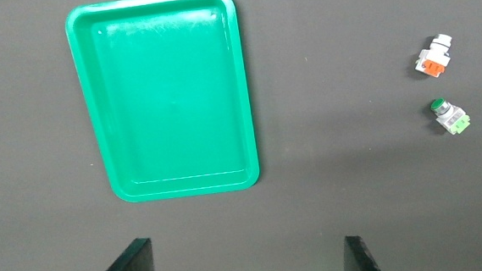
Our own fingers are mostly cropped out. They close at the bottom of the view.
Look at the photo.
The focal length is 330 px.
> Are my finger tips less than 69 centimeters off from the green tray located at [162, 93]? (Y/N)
Y
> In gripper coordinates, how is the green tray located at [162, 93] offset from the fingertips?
left by 17.3 centimeters; up by 9.7 centimeters; forward by 40.0 centimeters
